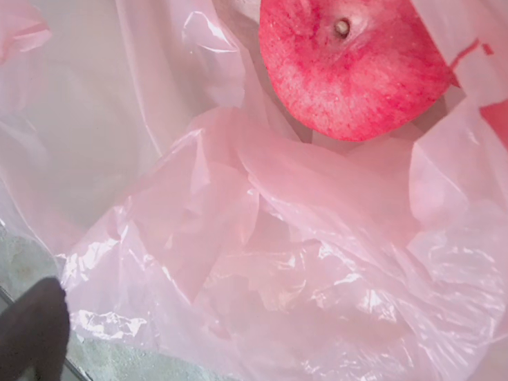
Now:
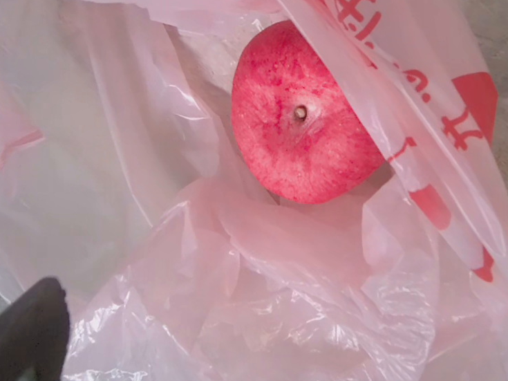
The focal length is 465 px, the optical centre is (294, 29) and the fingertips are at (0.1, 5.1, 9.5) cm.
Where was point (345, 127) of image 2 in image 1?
[398, 40]
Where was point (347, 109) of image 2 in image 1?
[401, 15]
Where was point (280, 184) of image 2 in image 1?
[313, 111]
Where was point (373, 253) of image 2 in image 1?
[424, 206]
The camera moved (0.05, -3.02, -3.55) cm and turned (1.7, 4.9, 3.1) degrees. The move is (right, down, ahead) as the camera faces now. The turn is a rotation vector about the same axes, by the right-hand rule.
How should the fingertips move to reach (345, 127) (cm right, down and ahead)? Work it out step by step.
In image 1: (398, 40)
Lens distortion: small, but non-square pixels can throw off triangulation
Depth ≈ 19.4 cm
Right of the camera ≈ 2.1 cm
Down from the camera ≈ 3.8 cm
Offset = (right, down, depth) − fingertips = (2.1, 3.8, 19.4) − (0.1, 5.1, 9.5) = (2.0, -1.3, 9.9) cm
Between the fingers? no
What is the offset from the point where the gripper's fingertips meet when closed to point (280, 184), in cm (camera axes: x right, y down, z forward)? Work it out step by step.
In image 1: (313, 111)
Lens distortion: small, but non-square pixels can throw off triangulation
Depth ≈ 21.1 cm
Right of the camera ≈ -0.6 cm
Down from the camera ≈ 6.5 cm
Offset = (right, down, depth) − fingertips = (-0.6, 6.5, 21.1) − (0.1, 5.1, 9.5) = (-0.7, 1.4, 11.6) cm
Between the fingers? no
